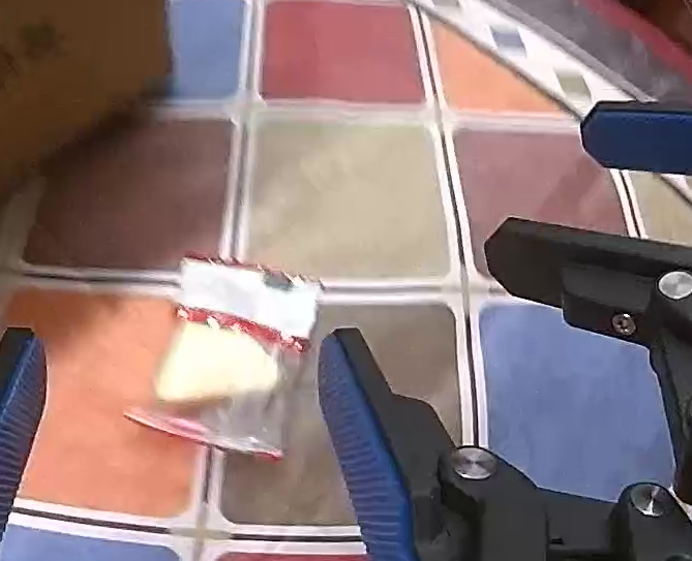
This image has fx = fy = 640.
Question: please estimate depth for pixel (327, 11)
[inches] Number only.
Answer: 10.5

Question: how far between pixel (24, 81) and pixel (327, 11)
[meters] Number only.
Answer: 0.148

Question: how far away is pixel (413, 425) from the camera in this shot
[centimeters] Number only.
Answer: 9.6

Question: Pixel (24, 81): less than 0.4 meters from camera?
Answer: Yes.

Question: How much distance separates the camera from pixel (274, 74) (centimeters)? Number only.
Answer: 24.3

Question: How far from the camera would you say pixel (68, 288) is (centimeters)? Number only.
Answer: 18.7

